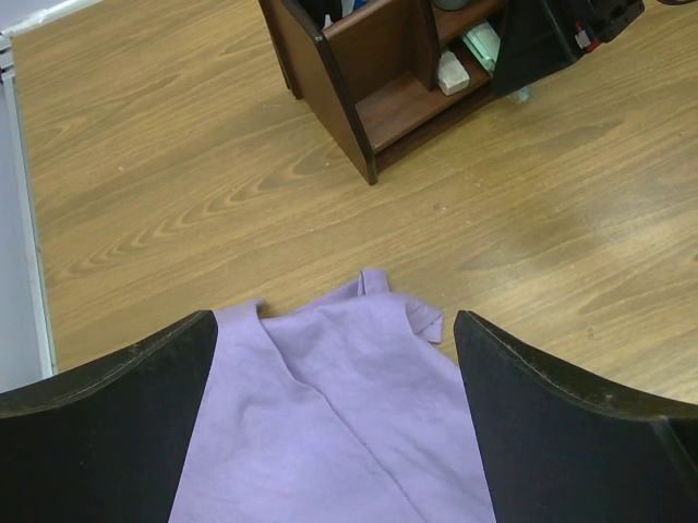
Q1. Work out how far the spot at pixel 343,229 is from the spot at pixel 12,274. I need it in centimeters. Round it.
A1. 34 cm

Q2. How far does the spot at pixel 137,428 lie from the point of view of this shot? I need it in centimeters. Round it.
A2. 10 cm

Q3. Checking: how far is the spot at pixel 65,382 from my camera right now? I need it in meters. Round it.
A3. 0.09 m

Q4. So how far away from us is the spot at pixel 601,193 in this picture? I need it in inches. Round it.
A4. 14 in

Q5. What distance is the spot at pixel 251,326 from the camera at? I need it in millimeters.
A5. 317 mm

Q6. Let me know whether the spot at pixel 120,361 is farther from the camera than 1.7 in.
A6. yes

